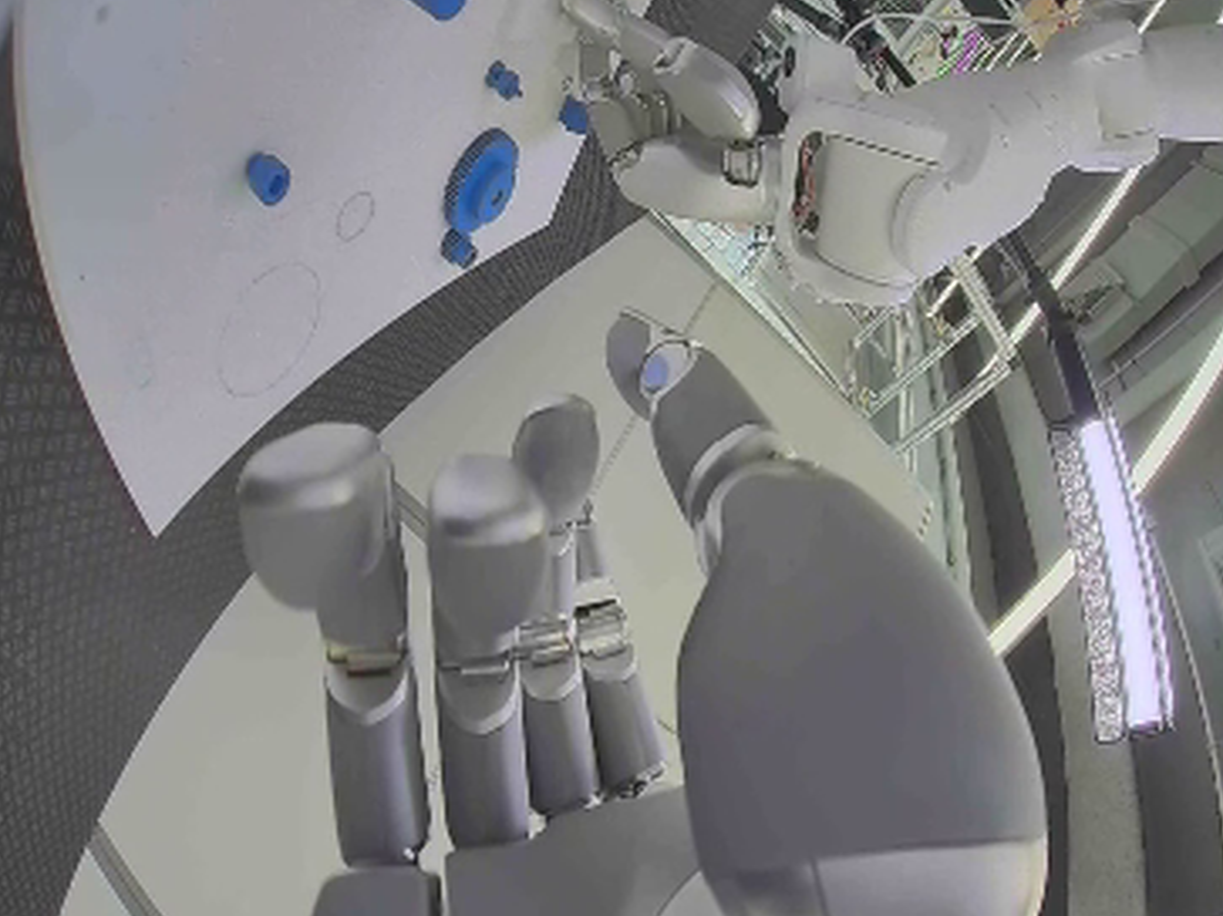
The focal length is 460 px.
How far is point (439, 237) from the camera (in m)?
0.269
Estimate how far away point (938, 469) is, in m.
2.644
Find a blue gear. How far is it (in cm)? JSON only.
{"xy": [483, 180], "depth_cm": 24.6}
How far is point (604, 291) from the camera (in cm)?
121.5
